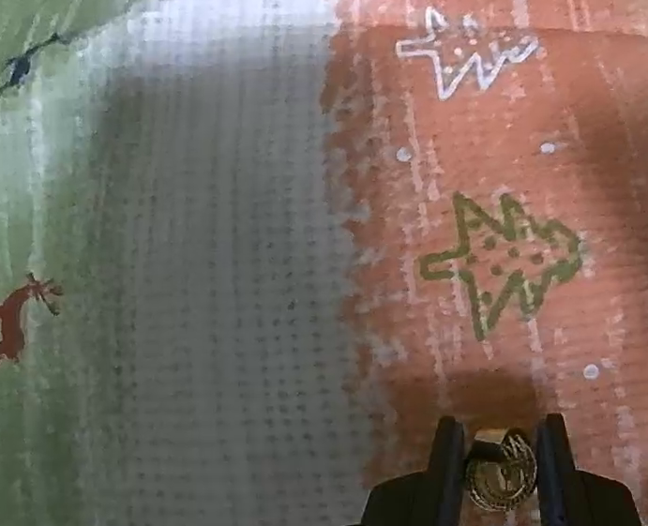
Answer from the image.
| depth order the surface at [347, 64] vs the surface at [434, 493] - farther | The surface at [347, 64]. |
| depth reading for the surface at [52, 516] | 0.13 metres. |
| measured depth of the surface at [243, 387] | 0.14 metres. |
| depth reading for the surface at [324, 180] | 0.15 metres. |
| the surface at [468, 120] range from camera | 0.16 metres. |
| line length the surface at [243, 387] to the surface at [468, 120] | 0.09 metres. |
